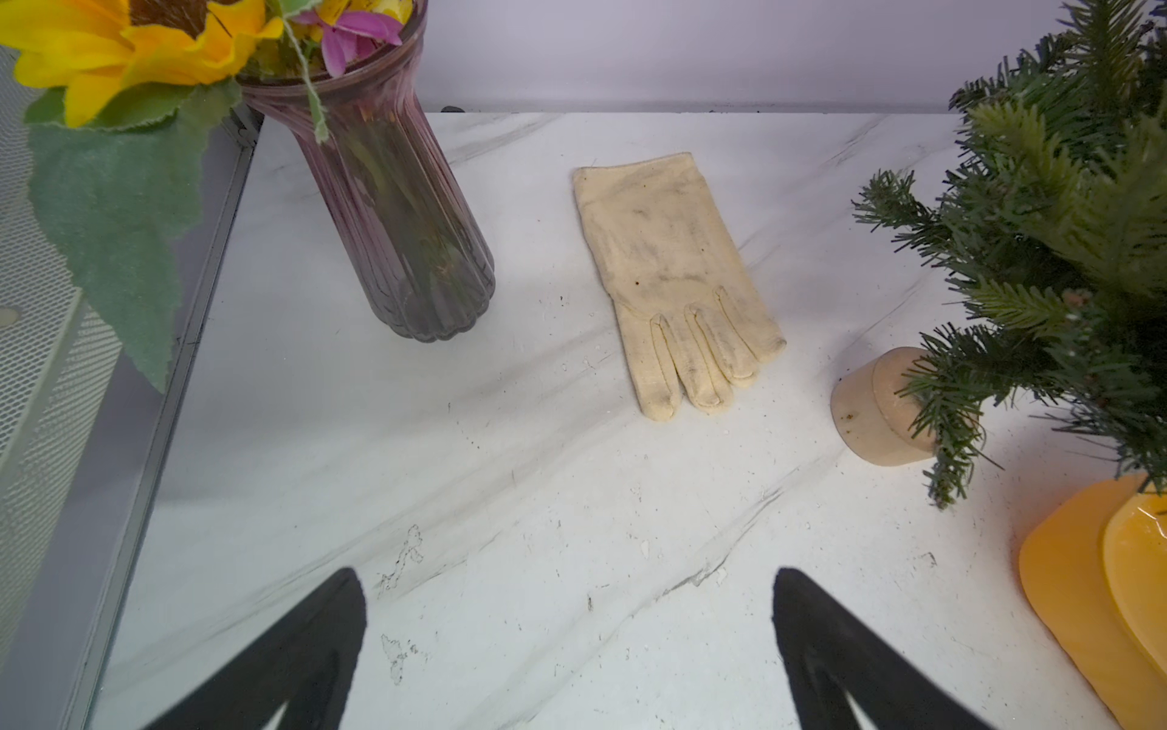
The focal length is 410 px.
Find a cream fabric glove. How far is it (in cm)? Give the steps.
Position in the image: (675, 278)
Edges: (642, 162), (723, 407)
Apparent size = sqrt((723 - 642)**2 + (407 - 162)**2) = 258 px
Real size ~ 24.6 cm
Distance from the camera = focal length * real size / apparent size = 410 * 24.6 / 258 = 39.1 cm
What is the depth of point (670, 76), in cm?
45.9
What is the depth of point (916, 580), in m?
0.30
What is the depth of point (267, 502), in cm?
29.3
